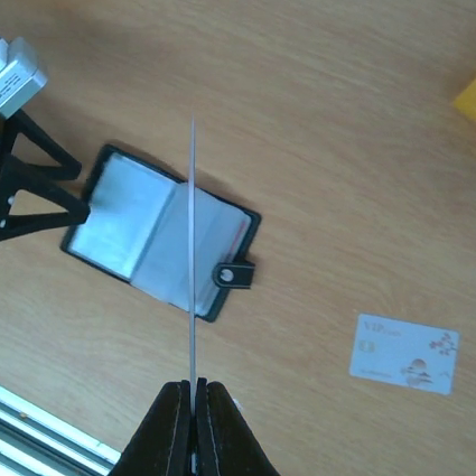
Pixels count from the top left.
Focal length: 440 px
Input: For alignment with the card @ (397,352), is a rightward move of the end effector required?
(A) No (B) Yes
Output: (B) Yes
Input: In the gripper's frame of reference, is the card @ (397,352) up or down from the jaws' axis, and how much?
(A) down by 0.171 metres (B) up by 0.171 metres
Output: (A) down by 0.171 metres
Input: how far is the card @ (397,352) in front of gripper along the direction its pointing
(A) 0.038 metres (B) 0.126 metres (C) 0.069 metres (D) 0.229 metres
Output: (D) 0.229 metres
